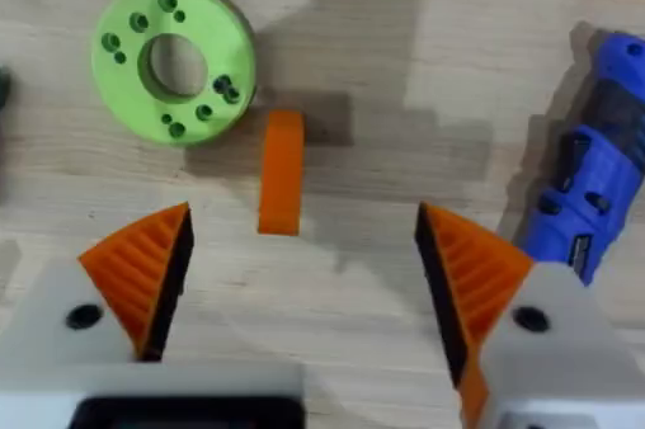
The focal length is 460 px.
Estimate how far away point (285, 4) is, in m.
0.258
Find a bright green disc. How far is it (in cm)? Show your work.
Location: (166, 8)
Edges: (92, 63), (254, 63)
Apparent size = 254 − 92 = 162 px
True size ≈ 8.8 cm
Depth = focal length × true size / apparent size = 460 × 8.8 / 162 = 25.0 cm
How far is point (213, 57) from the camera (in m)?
0.250
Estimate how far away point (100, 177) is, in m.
0.300
